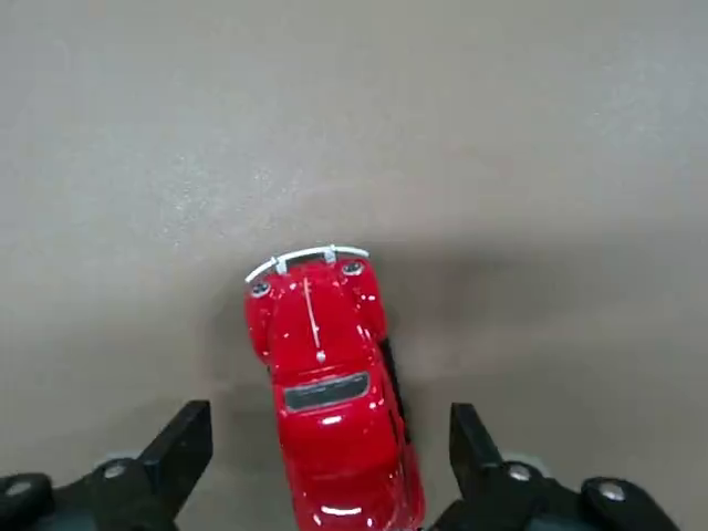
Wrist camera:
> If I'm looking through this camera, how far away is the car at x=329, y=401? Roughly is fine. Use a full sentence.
Looking through the camera, the car at x=329, y=401 is about 13cm away.
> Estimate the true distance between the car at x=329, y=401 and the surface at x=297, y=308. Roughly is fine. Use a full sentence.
The distance from the car at x=329, y=401 to the surface at x=297, y=308 is 3cm.
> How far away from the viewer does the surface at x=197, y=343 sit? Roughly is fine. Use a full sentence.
The image puts the surface at x=197, y=343 at a depth of 16cm.
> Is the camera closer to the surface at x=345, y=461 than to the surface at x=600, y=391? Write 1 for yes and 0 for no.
1
